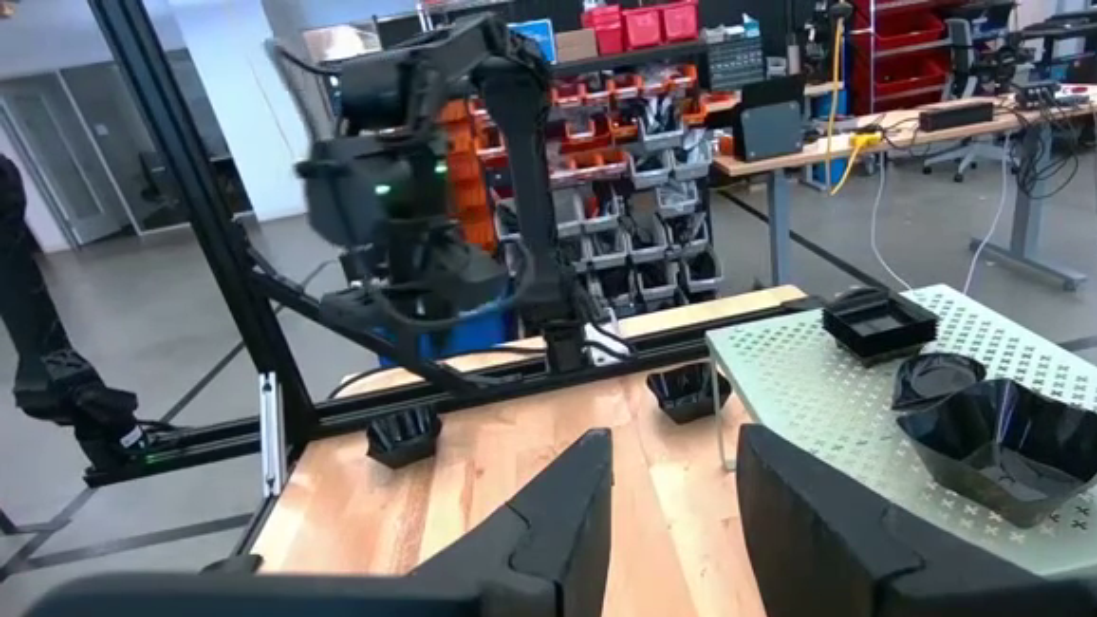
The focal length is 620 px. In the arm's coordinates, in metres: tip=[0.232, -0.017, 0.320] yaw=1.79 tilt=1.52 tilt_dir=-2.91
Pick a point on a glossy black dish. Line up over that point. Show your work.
Glossy black dish: at (1014, 448)
Going straight down, the gripper lands: below the image
Error right in the image ≈ 0.196 m
Error up in the image ≈ 0.207 m
Image right, in the arm's axes = (cos(yaw), sin(yaw)) = (cos(1.79), sin(1.79)) = (-0.217, 0.976)
Image up, in the arm's axes = (-sin(yaw), cos(yaw)) = (-0.976, -0.217)
Move = error right × image right + error up × image up = 0.196 × (-0.217, 0.976) + 0.207 × (-0.976, -0.217) = (-0.245, 0.146) m
Target = tip + move = (0.232, -0.017) + (-0.245, 0.146) = (-0.013, 0.129) m
Length of the move = √((-0.245)² + 0.146²) = 0.285 m
Lined up to begin with (within 0.02 m)? 0.285 ≥ 0.02, so no
